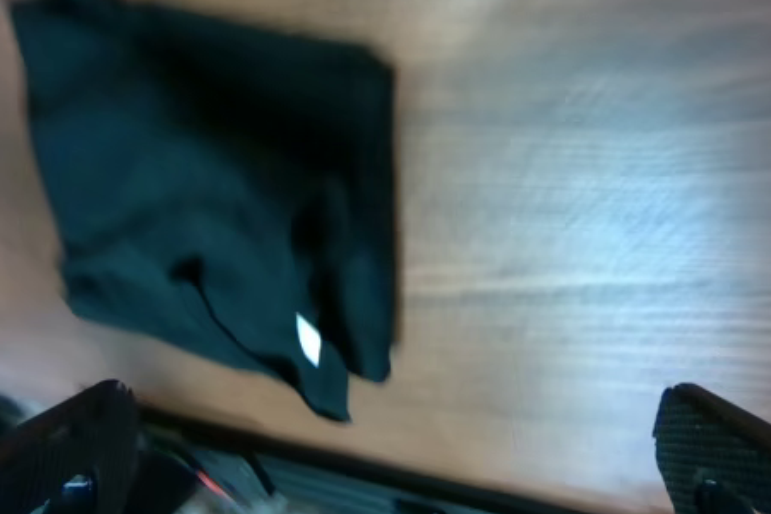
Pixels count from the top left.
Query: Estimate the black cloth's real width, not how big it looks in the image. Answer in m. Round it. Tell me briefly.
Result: 0.20 meters
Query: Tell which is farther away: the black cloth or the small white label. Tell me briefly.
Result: The small white label is farther.
